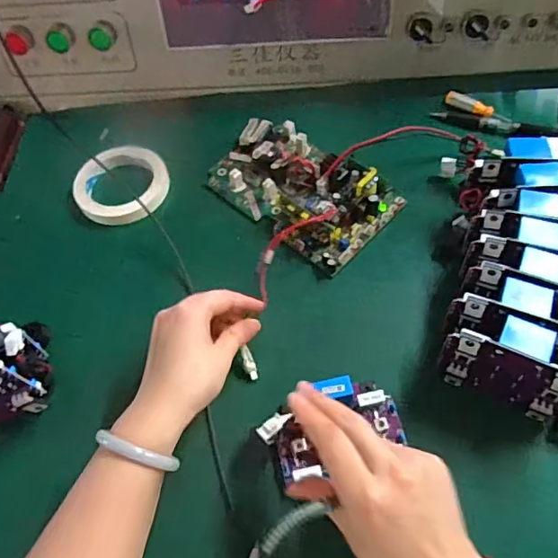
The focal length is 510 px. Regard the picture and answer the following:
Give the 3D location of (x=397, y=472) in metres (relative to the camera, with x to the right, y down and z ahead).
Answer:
(0.072, 0.117, 0.313)

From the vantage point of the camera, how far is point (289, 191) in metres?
0.560

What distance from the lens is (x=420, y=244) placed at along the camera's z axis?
517 millimetres

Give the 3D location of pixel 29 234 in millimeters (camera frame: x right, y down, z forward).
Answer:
(-276, -49, 569)

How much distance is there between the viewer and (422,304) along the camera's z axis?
0.482 m

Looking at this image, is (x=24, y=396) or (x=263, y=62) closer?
(x=24, y=396)

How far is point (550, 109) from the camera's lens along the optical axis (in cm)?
59.4

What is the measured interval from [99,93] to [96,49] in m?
0.053

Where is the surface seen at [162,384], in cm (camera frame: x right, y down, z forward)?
(-8.8, 7.9, 38.8)

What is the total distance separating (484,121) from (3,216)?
561 mm

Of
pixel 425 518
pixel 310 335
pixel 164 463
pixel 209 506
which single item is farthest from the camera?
pixel 310 335

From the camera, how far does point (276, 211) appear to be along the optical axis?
0.553 meters

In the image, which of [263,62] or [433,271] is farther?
[263,62]

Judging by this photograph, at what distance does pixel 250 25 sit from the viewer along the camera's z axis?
0.583 m

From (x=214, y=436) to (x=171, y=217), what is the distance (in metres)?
0.250

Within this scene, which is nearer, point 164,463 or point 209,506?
point 164,463

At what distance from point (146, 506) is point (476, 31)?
56.3 centimetres

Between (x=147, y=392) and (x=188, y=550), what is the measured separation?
0.406ft

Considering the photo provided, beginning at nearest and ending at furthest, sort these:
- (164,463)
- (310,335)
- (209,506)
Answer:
(164,463)
(209,506)
(310,335)

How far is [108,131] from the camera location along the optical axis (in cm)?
65.0

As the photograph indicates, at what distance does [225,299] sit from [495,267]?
0.221m

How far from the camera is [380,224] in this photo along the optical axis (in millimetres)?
529

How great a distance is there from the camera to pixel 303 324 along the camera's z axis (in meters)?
0.484
